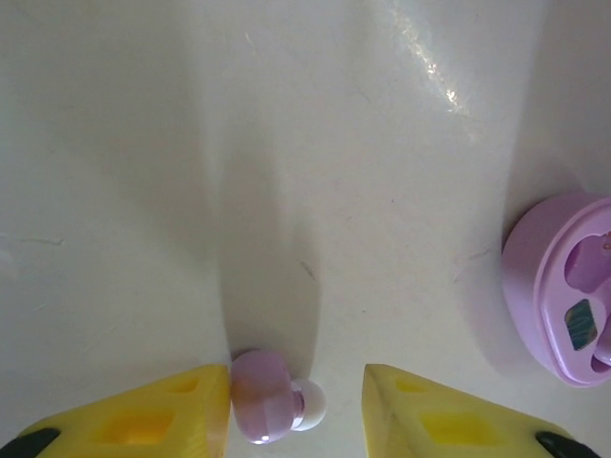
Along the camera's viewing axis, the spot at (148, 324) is 92 mm out.
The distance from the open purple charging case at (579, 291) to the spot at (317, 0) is 95 mm.
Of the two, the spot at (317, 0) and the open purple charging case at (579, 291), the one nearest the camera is the spot at (317, 0).
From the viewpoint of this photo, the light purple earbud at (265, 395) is 92 mm away.
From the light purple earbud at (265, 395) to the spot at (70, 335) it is 43 mm.
